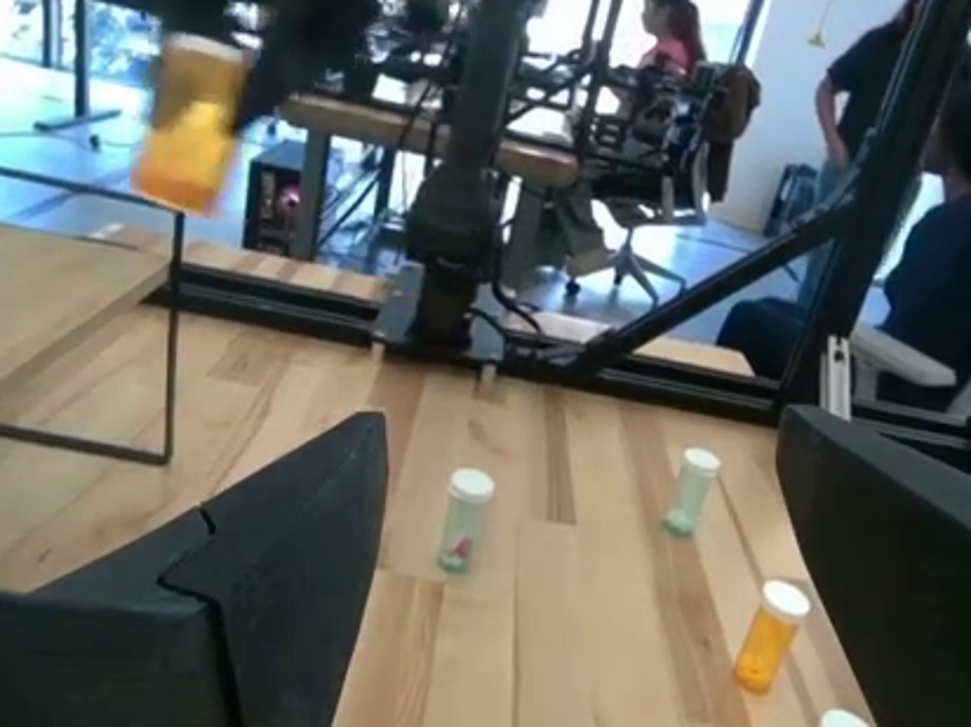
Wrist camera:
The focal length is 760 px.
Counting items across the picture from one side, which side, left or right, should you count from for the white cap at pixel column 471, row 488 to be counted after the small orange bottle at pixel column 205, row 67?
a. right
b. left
b.

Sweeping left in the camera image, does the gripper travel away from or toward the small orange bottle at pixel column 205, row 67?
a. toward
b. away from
a.

